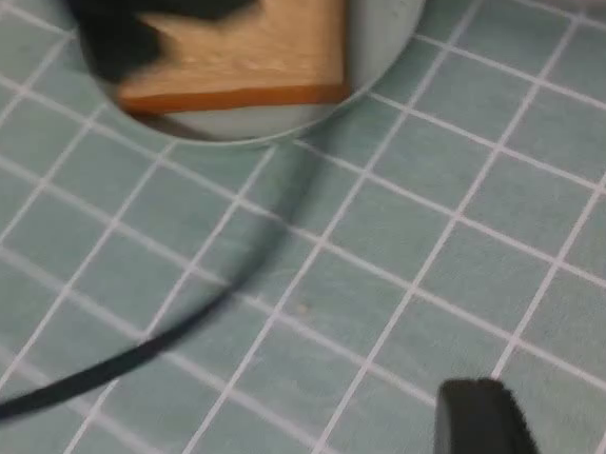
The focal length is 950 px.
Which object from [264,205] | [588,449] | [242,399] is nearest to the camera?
[588,449]

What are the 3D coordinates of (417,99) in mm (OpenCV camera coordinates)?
(56, -63, 472)

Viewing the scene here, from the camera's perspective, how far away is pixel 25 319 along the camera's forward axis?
0.455 metres

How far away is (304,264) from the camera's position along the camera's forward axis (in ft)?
1.453

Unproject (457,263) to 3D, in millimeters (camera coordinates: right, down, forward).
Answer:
(69, 16, 431)

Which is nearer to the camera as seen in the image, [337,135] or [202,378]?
[202,378]

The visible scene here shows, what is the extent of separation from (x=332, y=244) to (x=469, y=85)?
0.106 metres

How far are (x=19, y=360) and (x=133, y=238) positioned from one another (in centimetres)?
7.9

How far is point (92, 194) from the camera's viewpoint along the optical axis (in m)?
0.479

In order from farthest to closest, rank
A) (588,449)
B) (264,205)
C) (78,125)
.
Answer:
(78,125)
(264,205)
(588,449)

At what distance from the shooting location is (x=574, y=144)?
17.60 inches

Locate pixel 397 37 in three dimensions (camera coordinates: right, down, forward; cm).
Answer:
(4.7, -9.4, 47.7)

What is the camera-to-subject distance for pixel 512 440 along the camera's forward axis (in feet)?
0.323

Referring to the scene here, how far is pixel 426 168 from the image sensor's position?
45.5 cm

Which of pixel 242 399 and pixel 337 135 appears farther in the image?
pixel 337 135

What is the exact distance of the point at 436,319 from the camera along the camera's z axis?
42.1cm

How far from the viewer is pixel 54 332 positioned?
0.449 meters

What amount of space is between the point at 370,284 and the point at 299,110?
9.9cm

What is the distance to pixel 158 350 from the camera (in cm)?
43.6

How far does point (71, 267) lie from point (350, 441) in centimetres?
16.2

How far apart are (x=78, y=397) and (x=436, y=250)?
177 mm

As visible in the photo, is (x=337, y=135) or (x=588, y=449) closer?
(x=588, y=449)

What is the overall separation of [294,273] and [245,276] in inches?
0.93
